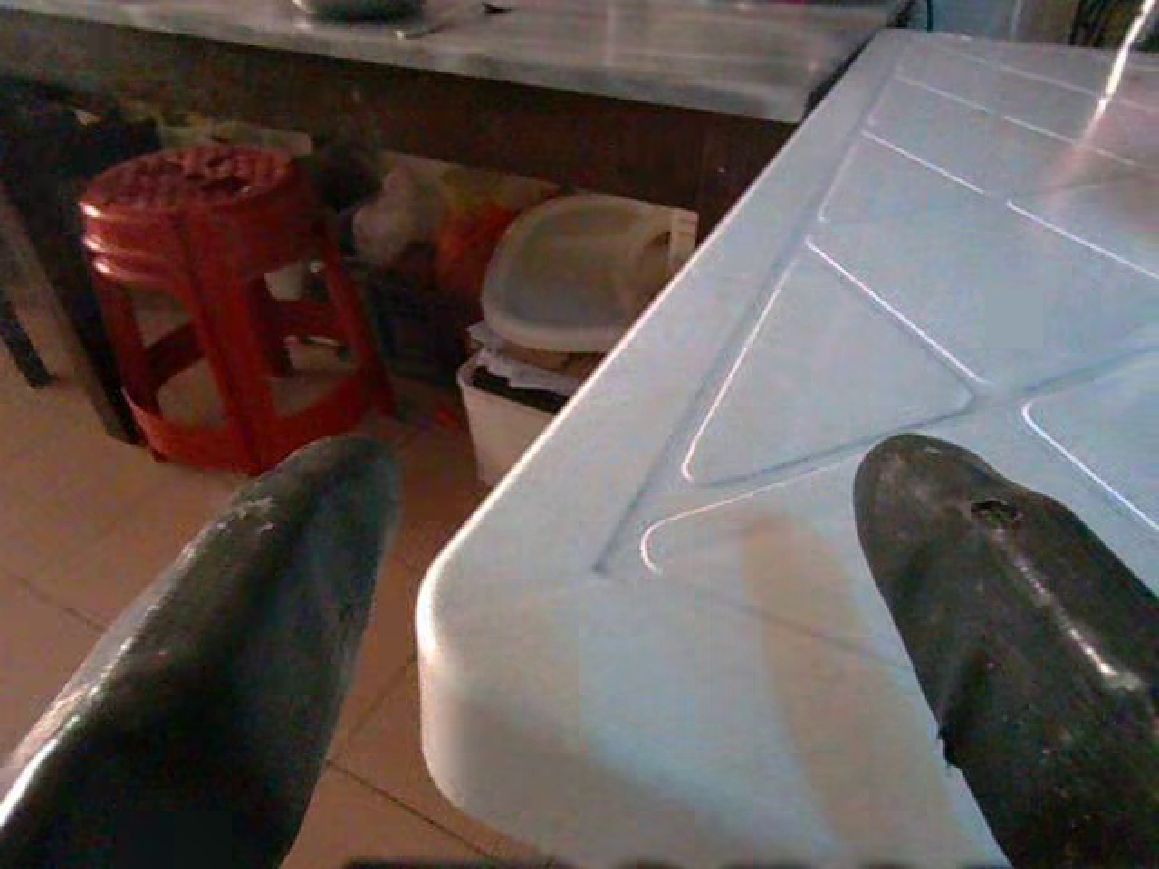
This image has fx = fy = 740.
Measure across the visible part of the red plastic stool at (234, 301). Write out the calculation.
Actual size ≈ 32.3 cm
Endpoints: (113, 345), (340, 264)
Apparent size = √((340 - 113)² + (345 - 264)²) = 241 px
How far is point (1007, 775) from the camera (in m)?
0.068
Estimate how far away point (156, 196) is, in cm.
88.9
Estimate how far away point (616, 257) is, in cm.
104.3
